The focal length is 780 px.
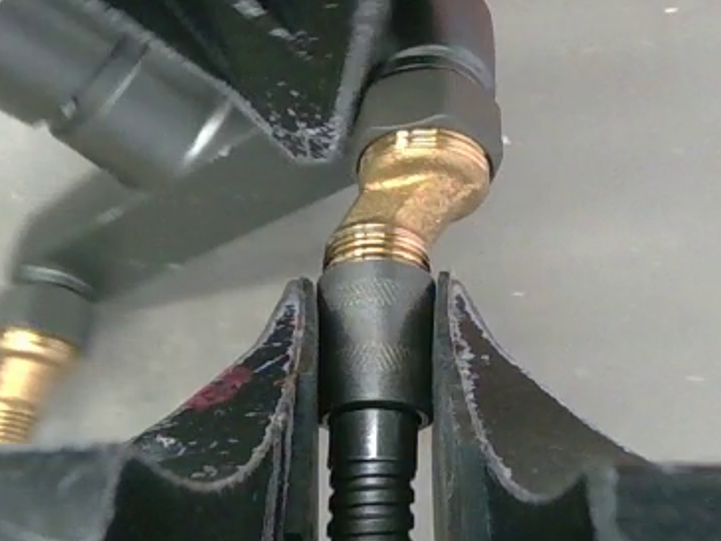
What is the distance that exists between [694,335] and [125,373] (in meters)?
0.220

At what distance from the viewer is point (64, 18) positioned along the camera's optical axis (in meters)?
0.163

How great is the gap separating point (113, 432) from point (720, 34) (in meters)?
0.304

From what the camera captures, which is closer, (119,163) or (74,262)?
(119,163)

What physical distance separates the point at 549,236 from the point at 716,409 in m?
0.096

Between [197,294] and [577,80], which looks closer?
[197,294]

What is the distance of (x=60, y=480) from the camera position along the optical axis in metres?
0.035

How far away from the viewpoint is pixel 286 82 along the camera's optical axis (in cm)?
15.0

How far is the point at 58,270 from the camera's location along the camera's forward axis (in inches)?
9.22

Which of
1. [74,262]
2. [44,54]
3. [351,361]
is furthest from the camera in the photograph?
[74,262]

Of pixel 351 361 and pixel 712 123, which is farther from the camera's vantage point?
pixel 712 123

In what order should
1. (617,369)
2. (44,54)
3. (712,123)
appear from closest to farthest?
(44,54) → (617,369) → (712,123)

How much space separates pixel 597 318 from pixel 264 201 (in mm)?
167

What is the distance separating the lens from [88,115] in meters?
0.178

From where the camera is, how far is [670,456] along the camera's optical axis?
0.994 ft

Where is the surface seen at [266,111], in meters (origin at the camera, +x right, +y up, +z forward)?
(-0.019, 0.033, 0.160)

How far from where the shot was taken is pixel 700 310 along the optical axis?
31.5 cm

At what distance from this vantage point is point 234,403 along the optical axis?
3.60 inches

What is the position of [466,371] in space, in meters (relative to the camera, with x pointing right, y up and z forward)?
(0.014, -0.013, 0.100)

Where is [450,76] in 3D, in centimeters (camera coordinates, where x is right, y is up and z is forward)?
(1.8, 3.8, 14.9)

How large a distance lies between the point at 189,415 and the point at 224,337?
7.80 inches

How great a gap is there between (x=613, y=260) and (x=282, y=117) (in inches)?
7.70

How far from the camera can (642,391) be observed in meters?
0.305
